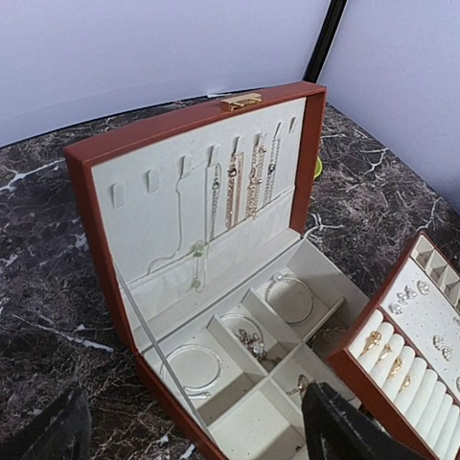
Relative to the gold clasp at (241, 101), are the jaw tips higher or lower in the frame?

lower

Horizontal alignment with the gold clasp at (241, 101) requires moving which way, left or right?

right

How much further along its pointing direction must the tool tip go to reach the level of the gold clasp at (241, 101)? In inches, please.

6.3

